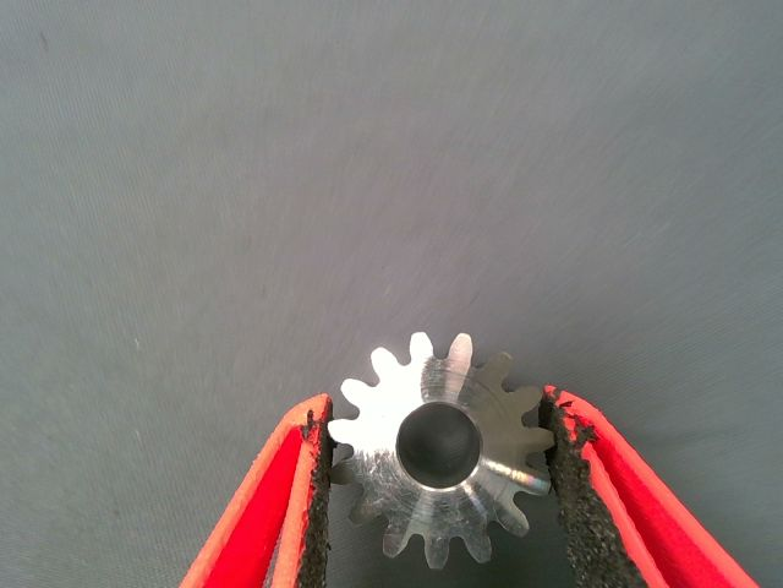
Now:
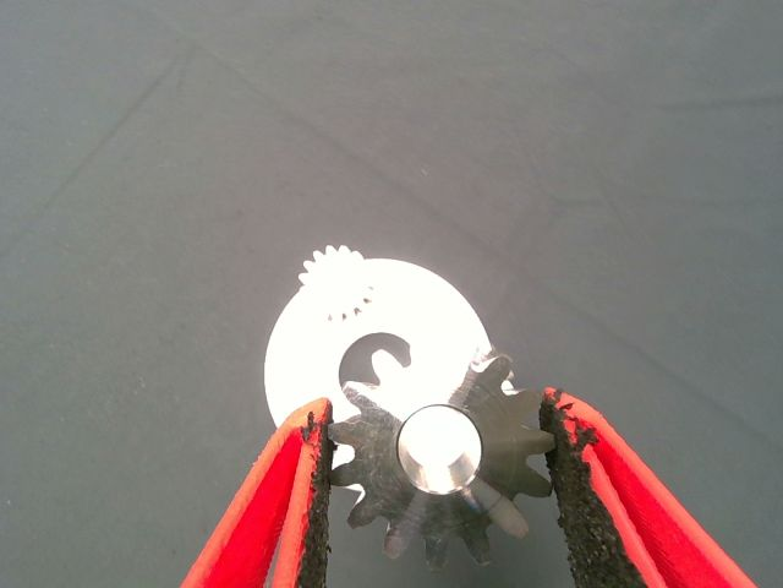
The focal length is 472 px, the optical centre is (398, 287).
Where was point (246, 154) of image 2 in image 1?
out of view
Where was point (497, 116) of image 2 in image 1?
[464, 260]
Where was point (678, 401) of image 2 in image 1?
out of view
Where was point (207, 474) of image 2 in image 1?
out of view
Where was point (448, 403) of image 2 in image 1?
moved
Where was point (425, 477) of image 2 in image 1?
moved
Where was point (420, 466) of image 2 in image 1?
moved
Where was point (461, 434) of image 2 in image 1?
moved
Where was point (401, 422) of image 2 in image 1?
moved
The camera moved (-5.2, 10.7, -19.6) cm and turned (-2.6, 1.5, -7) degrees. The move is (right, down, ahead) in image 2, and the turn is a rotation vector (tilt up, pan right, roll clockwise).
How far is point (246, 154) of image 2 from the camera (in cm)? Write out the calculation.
Same point in image 1: out of view, so can't triangulate
Estimated depth ≈ 32.5 cm
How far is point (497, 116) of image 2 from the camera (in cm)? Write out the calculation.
Same point in image 1: (464, 260)
Lens distortion: small
With the camera's turn undone = (464, 260) rotated by (2.6, -1.5, 7) degrees = (456, 246)
Disparity in y = 246 - 116 = 130 px
Pixels from centre = 246 - 287 = -41 px
Depth = (focal length · move down - pixels from centre · move ahead) / disparity = (472 · 10.7 - (-41) · (-19.6)) / 130 = (5050.4 - 803.6) / 130 = 4246.8 / 130 = 32.7 cm
